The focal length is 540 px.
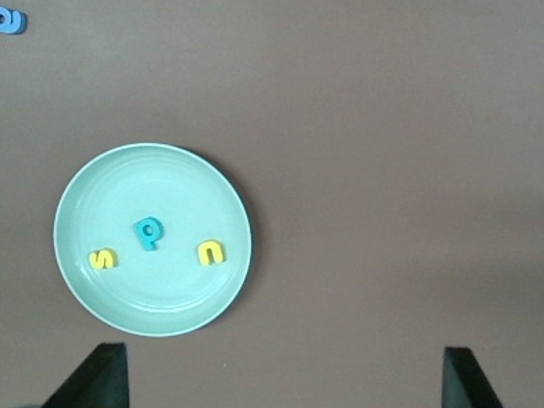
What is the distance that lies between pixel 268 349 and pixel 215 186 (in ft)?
0.605

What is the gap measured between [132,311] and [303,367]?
189mm

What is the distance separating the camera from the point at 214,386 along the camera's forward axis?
60.4cm

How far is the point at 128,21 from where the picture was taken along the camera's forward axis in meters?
0.536

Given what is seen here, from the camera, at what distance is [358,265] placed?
0.557 meters

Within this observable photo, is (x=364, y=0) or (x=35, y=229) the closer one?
(x=364, y=0)

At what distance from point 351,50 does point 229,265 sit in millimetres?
250

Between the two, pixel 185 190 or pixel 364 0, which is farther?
pixel 185 190

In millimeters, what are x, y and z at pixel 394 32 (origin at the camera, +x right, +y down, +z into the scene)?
(120, -168, 506)

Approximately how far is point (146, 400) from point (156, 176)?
0.818ft

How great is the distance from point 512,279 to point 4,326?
1.786 feet

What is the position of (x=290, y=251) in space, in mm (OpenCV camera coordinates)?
(21, 49, 563)

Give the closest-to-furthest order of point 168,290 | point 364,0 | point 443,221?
point 364,0 → point 443,221 → point 168,290

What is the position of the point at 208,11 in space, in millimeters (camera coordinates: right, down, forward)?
(-62, -190, 524)

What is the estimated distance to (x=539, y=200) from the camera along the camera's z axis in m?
0.521

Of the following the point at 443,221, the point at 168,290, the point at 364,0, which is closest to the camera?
the point at 364,0

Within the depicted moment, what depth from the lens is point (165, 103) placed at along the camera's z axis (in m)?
0.548

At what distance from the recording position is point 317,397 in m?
0.592

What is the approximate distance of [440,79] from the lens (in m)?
0.510

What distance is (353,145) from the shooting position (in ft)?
1.749

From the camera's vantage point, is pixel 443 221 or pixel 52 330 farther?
pixel 52 330

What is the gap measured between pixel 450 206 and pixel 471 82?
12.6 cm

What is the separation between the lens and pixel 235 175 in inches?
21.82
